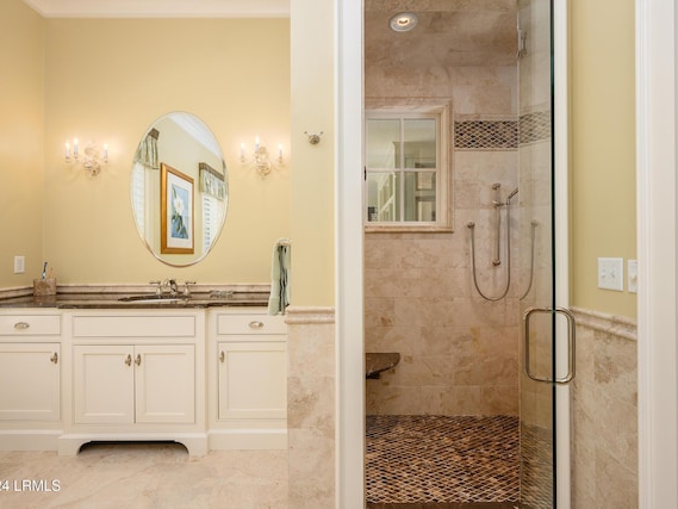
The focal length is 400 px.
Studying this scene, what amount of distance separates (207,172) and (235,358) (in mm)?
1412

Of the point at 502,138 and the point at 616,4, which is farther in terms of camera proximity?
the point at 502,138

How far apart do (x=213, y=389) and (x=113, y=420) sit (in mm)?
629

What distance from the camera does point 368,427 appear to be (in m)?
2.82

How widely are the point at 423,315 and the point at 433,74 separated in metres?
1.80

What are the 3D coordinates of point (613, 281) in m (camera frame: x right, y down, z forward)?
(0.87, 0.09, 1.25)

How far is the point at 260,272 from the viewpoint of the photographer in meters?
3.03

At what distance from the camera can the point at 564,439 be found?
1397 millimetres

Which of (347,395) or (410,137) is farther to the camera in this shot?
(410,137)

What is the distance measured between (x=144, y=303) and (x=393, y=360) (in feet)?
5.53

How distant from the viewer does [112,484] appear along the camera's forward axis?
2.17 meters

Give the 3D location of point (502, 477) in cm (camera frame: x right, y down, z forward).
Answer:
(89, 121, 216)

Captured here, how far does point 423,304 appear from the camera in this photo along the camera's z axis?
301 cm

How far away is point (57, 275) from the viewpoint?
3.05 meters

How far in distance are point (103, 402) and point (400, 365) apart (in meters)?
1.98

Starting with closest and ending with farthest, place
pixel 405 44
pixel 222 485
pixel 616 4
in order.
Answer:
pixel 616 4
pixel 222 485
pixel 405 44

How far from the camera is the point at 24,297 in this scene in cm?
289

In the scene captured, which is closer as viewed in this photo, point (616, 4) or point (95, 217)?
point (616, 4)

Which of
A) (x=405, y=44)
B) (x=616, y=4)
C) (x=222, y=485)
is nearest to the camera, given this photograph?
(x=616, y=4)

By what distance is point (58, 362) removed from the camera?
100 inches

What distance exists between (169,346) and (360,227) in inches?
65.7

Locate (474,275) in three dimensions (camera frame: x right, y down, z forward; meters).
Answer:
(1.02, 0.16, 2.98)

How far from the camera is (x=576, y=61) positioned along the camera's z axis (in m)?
1.40
